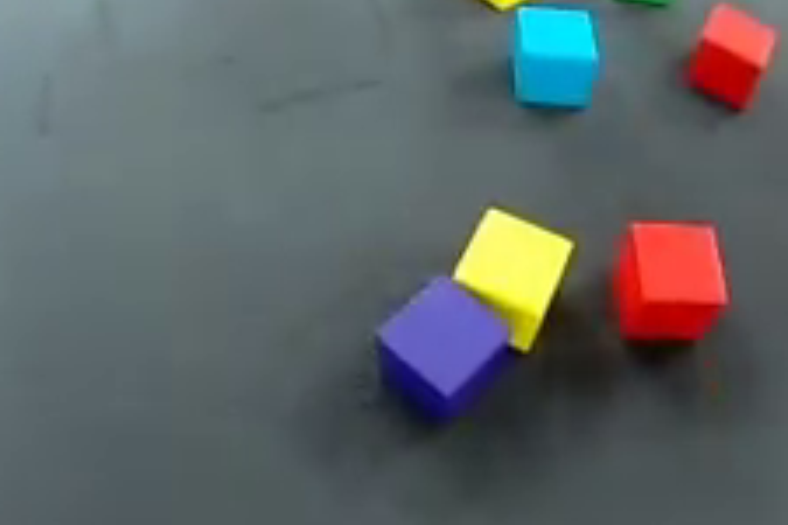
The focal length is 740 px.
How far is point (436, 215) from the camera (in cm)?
27.3
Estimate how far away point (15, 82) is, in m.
0.34
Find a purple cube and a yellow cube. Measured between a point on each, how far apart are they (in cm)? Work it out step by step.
Purple cube: at (443, 341), depth ≈ 21.8 cm
Yellow cube: at (513, 260), depth ≈ 22.7 cm
Gap across the image ≈ 3.5 cm
Depth gap = 22.7 - 21.8 = 0.9 cm
Straight-line distance = √(gap across the image² + depth gap²) = √(3.5² + 0.9²) = 3.6 cm
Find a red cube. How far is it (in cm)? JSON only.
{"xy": [670, 288], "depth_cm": 21.7}
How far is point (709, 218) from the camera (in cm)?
25.9
